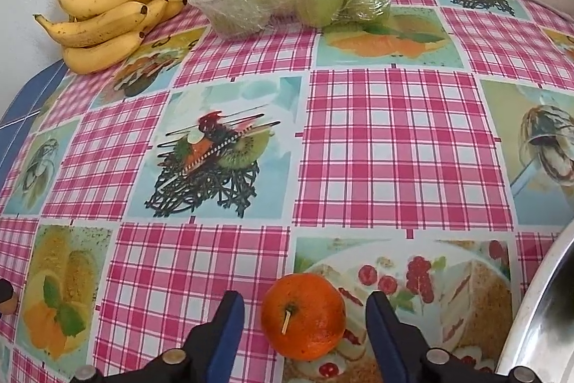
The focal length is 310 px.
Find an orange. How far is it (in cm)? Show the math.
Location: (304, 301)
Edges: (261, 316), (345, 316)
Apparent span = 345 - 261 = 84 px
True span ≈ 3.4 cm
Distance = focal length * true span / apparent span = 310 * 3.4 / 84 = 12.5 cm
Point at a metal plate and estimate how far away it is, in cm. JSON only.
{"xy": [548, 347], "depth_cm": 10.5}
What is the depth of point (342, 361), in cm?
12.9
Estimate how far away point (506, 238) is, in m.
0.135
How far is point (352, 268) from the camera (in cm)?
14.5
